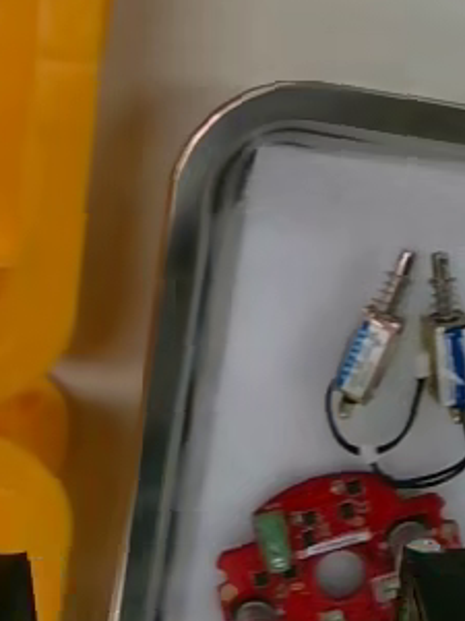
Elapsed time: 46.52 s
- Distance of point (x=139, y=472) from the lens? Use cm. Answer in JSON.
- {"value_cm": 27.0}
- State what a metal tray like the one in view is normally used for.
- Holding or carrying items
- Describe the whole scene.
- A metal tray with a pale lining sits on a light surface, holding a circuit board and two small spring-loaded metal devices with black wires. Yellow-orange plastic objects line the left side of the view. Dark tips, probably parts of a gripper, show at the bottom corners.
- Compute the norm of the vector from point (x=333, y=143) to the circuit board at (x=331, y=597). Use cm. Answer in JSON.
- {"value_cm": 16.6}
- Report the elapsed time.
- 46.52 s
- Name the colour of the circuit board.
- Red
